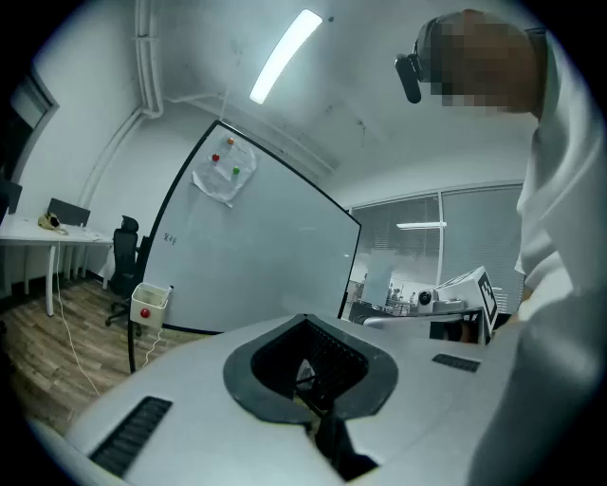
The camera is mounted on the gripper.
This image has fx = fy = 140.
Calculate the distance from point (x=370, y=304) to point (x=382, y=234). (Unit: metres)
about 0.87 meters
Give the pixel coordinates of a whiteboard.
(x=257, y=256)
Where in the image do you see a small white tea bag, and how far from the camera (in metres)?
I can't spot any small white tea bag.
